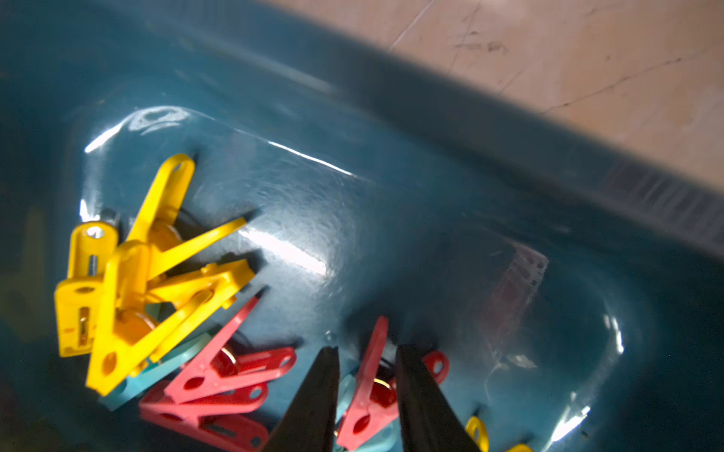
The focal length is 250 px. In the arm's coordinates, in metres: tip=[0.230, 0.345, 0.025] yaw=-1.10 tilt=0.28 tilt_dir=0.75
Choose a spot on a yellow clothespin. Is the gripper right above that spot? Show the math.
Yellow clothespin: pixel (94, 237)
Going straight down, the gripper lands at: (365, 360)
Offset right in the picture ≈ -0.103 m
Offset up in the picture ≈ 0.044 m
Picture right, in the arm's axes = (cos(yaw), sin(yaw)) = (cos(-1.10), sin(-1.10)) = (0.454, -0.891)
Picture up, in the arm's axes = (-sin(yaw), cos(yaw)) = (0.891, 0.454)
Move = offset right · picture right + offset up · picture up = -0.103 · (0.454, -0.891) + 0.044 · (0.891, 0.454) = (-0.008, 0.112) m
New position = tip + move = (0.230, 0.345) + (-0.008, 0.112) = (0.222, 0.457) m
Length of the move = √((-0.008)² + 0.112²) = 0.112 m
Lined up (within 0.02 m)? 0.112 ≥ 0.02, so no
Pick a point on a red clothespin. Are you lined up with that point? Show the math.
Red clothespin: pixel (217, 372)
Going straight down, the gripper lands at: (365, 360)
Offset right in the picture ≈ -0.058 m
Offset up in the picture ≈ -0.005 m
Picture right, in the arm's axes = (cos(yaw), sin(yaw)) = (cos(-1.10), sin(-1.10)) = (0.454, -0.891)
Picture up, in the arm's axes = (-sin(yaw), cos(yaw)) = (0.891, 0.454)
Move = offset right · picture right + offset up · picture up = -0.058 · (0.454, -0.891) + (-0.005) · (0.891, 0.454) = (-0.031, 0.049) m
New position = tip + move = (0.230, 0.345) + (-0.031, 0.049) = (0.199, 0.394) m
Length of the move = √((-0.031)² + 0.049²) = 0.058 m
Lined up (within 0.02 m)? 0.058 ≥ 0.02, so no
